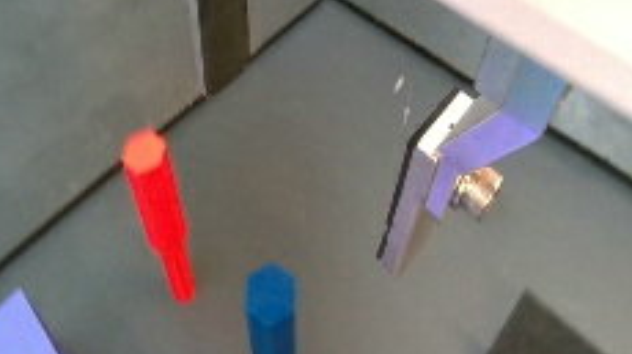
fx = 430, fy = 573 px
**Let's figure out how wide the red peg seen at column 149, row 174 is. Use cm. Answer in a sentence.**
The width across the red peg seen at column 149, row 174 works out to 2.0 cm.

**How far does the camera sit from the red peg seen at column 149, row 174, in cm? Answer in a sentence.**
In this image, the depth of the red peg seen at column 149, row 174 is roughly 21.2 cm.

